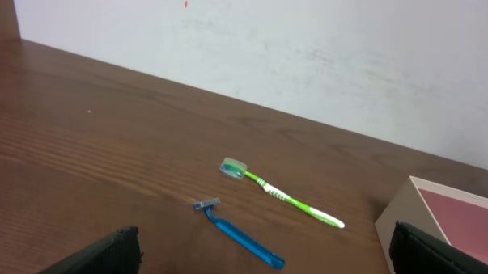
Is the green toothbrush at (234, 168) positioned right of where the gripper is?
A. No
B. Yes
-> A
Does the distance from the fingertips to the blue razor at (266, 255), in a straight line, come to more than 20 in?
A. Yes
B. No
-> B
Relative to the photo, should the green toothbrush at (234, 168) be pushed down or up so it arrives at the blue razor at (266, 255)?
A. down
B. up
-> A
